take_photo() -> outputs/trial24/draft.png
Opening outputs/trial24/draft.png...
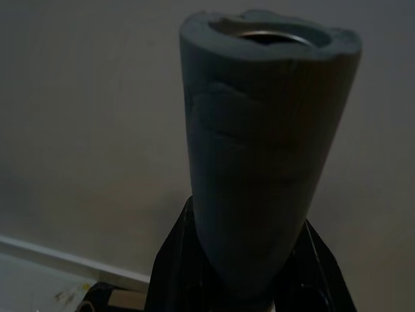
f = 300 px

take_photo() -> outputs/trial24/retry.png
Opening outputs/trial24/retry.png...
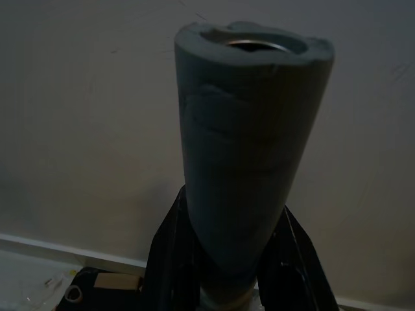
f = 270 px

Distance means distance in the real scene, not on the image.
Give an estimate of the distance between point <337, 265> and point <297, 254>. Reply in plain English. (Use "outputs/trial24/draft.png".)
It's about 1.0 cm.
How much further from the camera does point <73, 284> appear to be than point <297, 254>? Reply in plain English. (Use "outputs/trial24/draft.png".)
78.3 cm more distance.
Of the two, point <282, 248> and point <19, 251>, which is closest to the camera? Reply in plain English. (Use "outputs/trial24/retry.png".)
That would be point <282, 248>.
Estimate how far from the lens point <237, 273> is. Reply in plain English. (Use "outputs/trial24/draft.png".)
Looks like 6.5 cm.
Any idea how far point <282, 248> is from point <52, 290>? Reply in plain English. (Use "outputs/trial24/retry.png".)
Around 93.9 cm, point to point.
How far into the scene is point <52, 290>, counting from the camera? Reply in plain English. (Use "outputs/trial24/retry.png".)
It's roughly 77.7 cm from the lens.
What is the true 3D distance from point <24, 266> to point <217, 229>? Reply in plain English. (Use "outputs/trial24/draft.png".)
Close to 103.9 cm.
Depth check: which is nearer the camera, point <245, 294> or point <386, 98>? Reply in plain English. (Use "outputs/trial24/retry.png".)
The closer one is point <245, 294>.
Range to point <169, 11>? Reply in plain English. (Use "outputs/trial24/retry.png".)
The camera is 28.8 cm from point <169, 11>.
